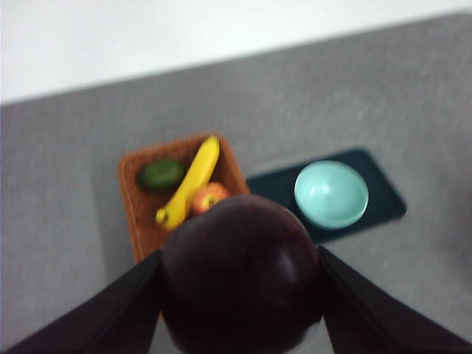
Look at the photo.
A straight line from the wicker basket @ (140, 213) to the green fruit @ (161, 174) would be 74 millimetres long.
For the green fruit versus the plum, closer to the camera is the plum.
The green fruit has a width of 53 millimetres.
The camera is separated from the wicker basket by 553 millimetres.
